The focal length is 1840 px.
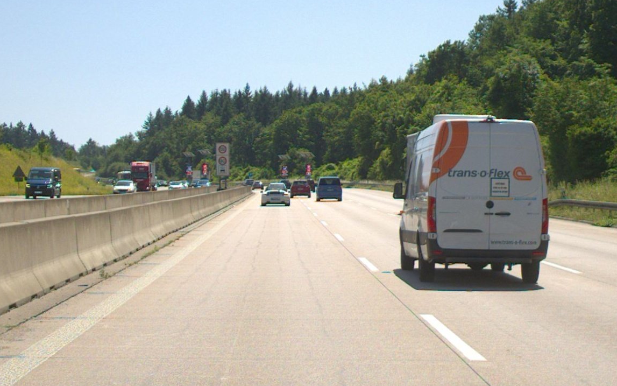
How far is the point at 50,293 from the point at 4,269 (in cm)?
295

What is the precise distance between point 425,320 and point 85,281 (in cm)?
822

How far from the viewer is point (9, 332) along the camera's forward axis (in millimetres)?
19894

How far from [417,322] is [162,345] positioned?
4.26 metres

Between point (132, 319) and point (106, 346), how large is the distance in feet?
11.5

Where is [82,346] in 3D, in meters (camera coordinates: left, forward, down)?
(2.23, 18.20, 1.51)

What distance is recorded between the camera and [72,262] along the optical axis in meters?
28.3

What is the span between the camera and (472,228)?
27316 mm

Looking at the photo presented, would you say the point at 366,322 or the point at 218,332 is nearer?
the point at 218,332

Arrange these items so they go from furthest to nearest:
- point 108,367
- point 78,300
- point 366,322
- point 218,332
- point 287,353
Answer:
point 78,300 > point 366,322 > point 218,332 > point 287,353 > point 108,367

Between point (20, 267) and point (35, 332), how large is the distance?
3.39 m

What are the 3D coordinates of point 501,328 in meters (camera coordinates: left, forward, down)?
(-2.20, 21.00, 1.53)

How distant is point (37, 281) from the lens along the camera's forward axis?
24345mm

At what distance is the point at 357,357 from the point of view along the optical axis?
17310 mm

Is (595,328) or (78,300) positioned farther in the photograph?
(78,300)

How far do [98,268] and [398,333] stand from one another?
11.9 meters

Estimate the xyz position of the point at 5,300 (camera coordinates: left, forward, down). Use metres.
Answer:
(3.49, 21.25, 1.23)

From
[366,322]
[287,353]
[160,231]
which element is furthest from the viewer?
[160,231]

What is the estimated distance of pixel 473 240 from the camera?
1067 inches

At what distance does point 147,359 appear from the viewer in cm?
1696

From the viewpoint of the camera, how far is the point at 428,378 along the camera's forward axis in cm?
1549

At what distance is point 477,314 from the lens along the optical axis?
2335 centimetres

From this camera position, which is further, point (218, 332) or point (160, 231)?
point (160, 231)
